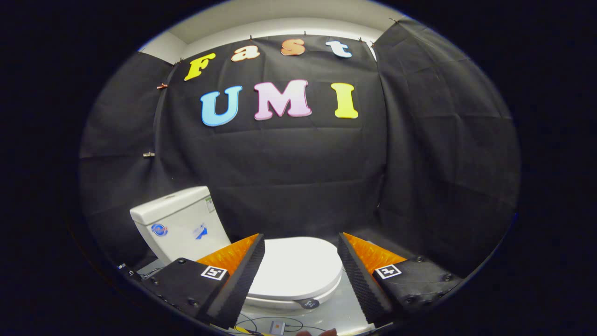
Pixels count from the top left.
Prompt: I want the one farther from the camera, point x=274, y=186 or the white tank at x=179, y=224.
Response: Point x=274, y=186

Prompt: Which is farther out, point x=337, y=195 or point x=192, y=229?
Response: Point x=337, y=195

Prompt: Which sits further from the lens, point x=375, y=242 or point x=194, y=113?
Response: Point x=375, y=242

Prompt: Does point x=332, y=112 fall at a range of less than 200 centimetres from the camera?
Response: Yes

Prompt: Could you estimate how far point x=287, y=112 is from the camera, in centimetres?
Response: About 85.4 centimetres

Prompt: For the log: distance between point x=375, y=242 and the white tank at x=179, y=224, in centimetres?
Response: About 118.7 centimetres

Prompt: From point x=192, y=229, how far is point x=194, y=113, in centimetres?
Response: About 94.9 centimetres

